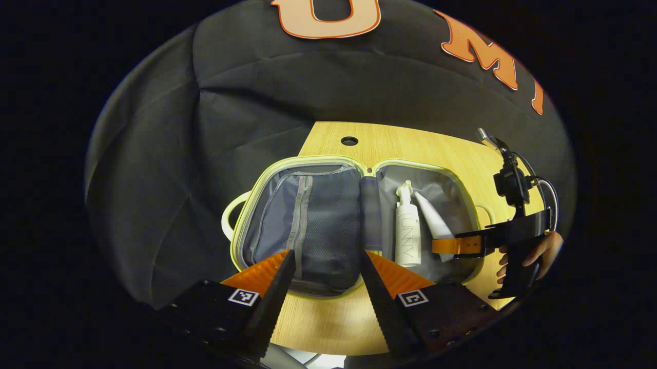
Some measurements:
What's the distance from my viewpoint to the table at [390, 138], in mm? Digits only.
526
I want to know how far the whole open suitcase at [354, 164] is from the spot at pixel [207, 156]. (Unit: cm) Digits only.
53.5
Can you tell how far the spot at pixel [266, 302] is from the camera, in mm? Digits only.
62
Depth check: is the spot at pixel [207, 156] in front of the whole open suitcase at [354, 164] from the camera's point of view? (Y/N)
N
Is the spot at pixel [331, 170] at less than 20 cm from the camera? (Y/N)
N
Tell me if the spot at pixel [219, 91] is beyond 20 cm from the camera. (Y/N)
Y
